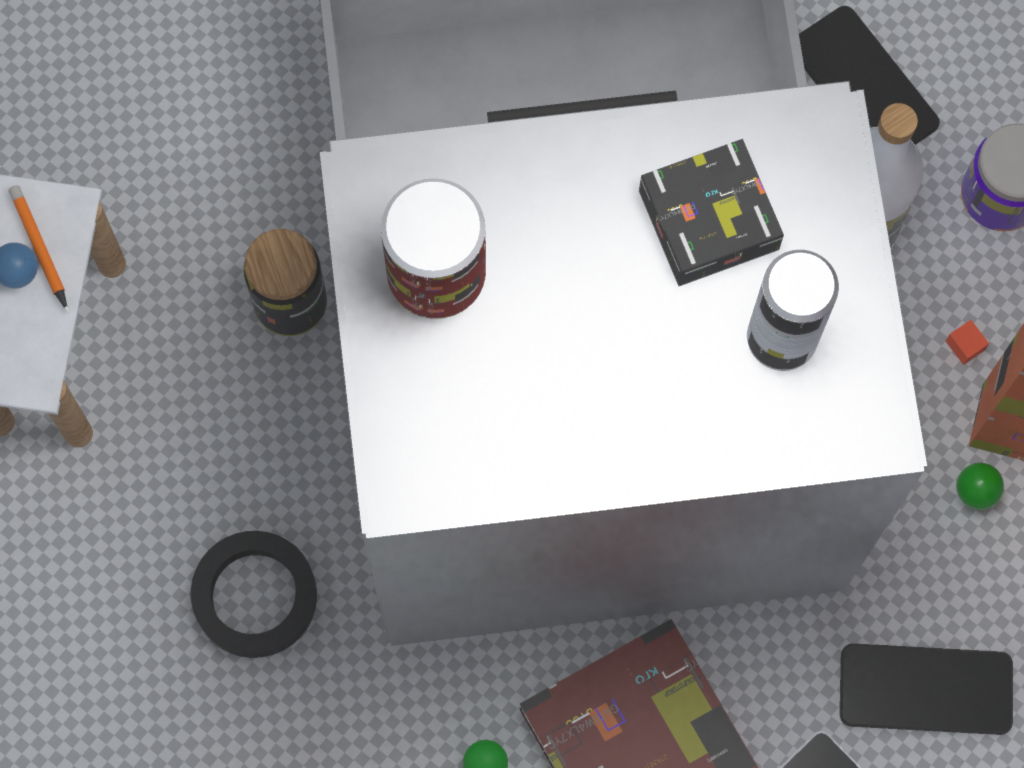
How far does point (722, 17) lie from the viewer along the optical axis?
237.4 cm

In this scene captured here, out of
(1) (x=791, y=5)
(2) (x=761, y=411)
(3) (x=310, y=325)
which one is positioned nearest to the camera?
(2) (x=761, y=411)

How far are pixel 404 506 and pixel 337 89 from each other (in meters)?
0.446

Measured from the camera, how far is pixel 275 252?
7.725ft

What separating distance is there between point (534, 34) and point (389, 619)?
536 millimetres

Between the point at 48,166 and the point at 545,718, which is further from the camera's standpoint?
the point at 48,166

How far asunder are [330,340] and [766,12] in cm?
49.8

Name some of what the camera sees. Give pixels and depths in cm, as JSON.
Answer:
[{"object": "ball", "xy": [980, 486], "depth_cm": 238.5}, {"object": "can", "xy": [434, 248], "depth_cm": 188.1}]

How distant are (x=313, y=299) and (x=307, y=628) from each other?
0.295 meters

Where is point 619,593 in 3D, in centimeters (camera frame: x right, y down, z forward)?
(9.2, 17.9, 227.8)

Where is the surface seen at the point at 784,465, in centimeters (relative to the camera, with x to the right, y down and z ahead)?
(20.0, 6.0, 195.4)

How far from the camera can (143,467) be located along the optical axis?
7.971ft

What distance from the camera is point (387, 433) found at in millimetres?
1959

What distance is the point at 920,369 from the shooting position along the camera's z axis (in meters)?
2.457

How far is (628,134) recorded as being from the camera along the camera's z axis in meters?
2.021

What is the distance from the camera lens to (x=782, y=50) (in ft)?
7.522

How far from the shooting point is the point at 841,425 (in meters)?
1.962

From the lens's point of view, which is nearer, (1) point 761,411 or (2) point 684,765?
(1) point 761,411
